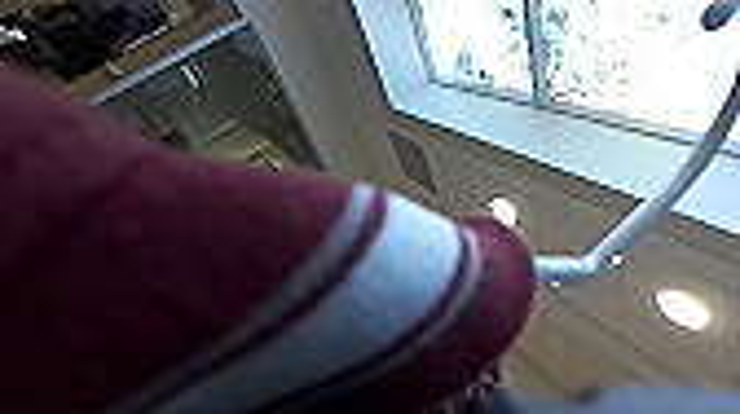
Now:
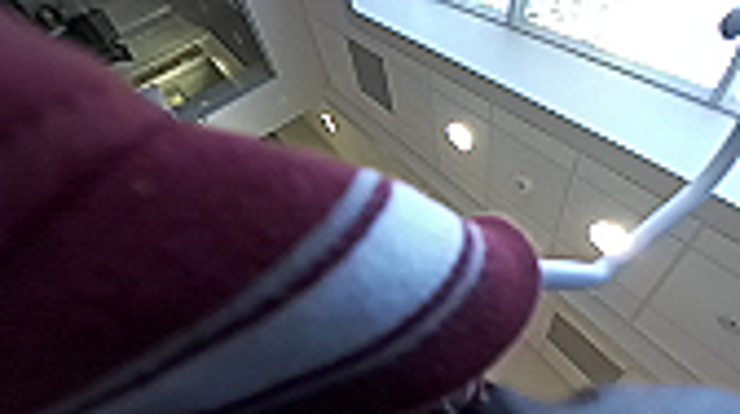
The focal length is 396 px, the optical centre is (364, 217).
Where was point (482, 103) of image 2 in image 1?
[519, 178]
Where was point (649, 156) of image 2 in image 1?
[701, 216]
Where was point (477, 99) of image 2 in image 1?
[513, 174]
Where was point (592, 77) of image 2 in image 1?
[627, 145]
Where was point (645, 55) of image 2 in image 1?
[676, 119]
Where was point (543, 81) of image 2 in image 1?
[577, 153]
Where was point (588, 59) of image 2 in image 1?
[620, 129]
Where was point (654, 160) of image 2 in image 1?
[707, 220]
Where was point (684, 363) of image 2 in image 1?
out of view
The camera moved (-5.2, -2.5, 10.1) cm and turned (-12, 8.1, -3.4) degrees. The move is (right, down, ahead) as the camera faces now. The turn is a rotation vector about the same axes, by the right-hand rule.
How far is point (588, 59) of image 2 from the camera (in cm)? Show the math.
In image 1: (620, 129)
Lens distortion: small
Without the rotation = (620, 129) rotated by (12, -8.1, 3.4) degrees = (567, 61)
Parallax in x = 567 - 588 = -21 px
Pixels from centre = 567 - 364 = 203 px
Depth = (focal length * move right - pixels from centre * move ahead) / parallax = (396 * (-5.2) - 203 * 10.1) / (-21) = (-2059.2 - 2050.3) / (-21) = -4109.5 / (-21) = 195.7 cm
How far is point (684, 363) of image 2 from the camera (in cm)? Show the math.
In image 1: out of view, so can't triangulate
Depth by eye: about 224.1 cm
